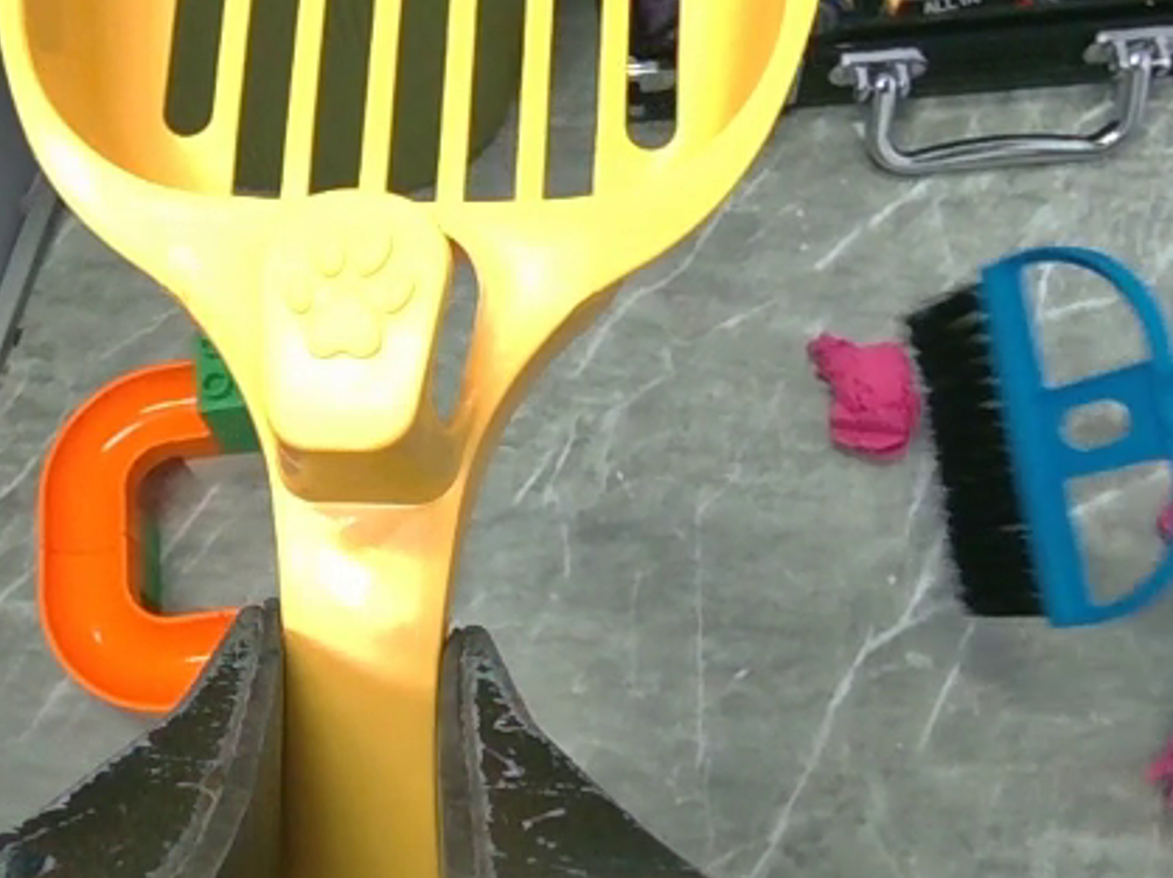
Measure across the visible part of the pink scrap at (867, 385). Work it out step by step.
Actual size ≈ 4.2 cm
Endpoints: (856, 343), (886, 457)
Size in the image = √((886 - 856)² + (457 - 343)²) = 118 px
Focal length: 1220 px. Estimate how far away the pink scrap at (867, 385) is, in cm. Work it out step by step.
Distance from the camera = focal length · actual size / size in the image = 1220 · 4.2 / 118 = 43.4 cm
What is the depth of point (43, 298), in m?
0.502
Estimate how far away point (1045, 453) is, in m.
0.339
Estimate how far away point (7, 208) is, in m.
0.533
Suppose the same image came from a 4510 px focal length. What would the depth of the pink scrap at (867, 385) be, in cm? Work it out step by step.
Distance from the camera = focal length · actual size / size in the image = 4510 · 4.2 / 118 = 160.5 cm
